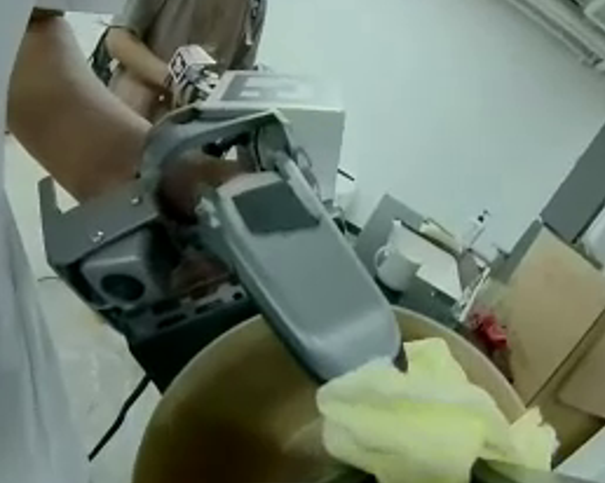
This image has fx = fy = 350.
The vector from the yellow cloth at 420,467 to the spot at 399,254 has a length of 30 inches.
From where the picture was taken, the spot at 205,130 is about 6 inches away.
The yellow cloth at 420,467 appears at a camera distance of 3 inches.
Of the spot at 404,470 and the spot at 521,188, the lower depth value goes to the spot at 404,470.
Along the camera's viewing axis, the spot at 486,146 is 106 inches out.
